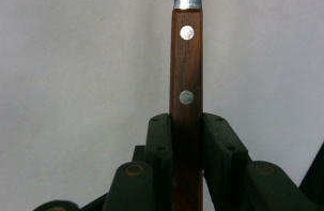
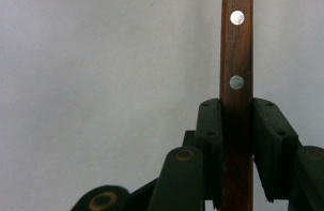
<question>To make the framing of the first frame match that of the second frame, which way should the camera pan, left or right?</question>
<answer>Left.</answer>
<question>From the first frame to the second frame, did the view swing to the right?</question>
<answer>No.</answer>
